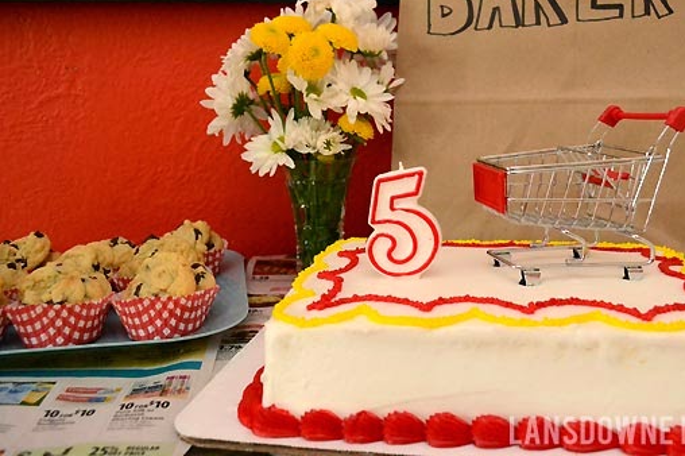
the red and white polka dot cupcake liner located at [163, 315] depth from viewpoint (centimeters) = 78.8
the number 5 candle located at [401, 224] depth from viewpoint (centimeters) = 76.9
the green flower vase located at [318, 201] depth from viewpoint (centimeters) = 92.4
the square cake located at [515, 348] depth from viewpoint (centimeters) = 68.0
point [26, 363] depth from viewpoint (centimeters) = 78.2
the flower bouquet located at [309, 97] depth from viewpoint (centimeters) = 88.2
